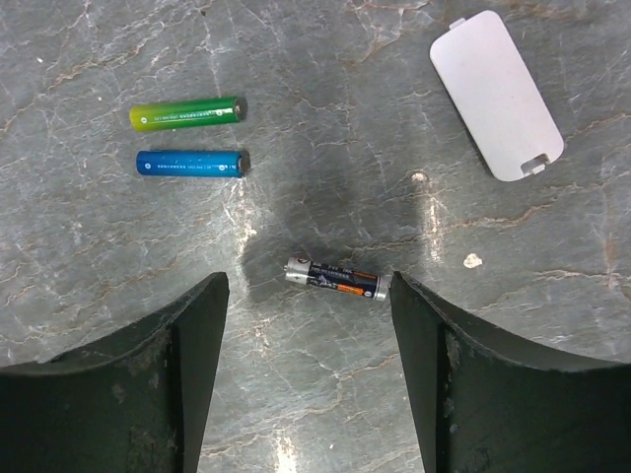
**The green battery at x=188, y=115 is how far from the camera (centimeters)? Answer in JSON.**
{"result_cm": 14.9}

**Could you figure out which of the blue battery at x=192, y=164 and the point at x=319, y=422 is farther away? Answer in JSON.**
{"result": "point at x=319, y=422"}

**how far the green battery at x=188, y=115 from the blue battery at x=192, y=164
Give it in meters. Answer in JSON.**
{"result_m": 0.018}

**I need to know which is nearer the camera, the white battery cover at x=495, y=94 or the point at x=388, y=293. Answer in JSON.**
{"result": "white battery cover at x=495, y=94"}

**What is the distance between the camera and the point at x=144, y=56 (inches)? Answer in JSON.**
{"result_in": 6.1}

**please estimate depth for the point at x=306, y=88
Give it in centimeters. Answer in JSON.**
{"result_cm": 15.2}

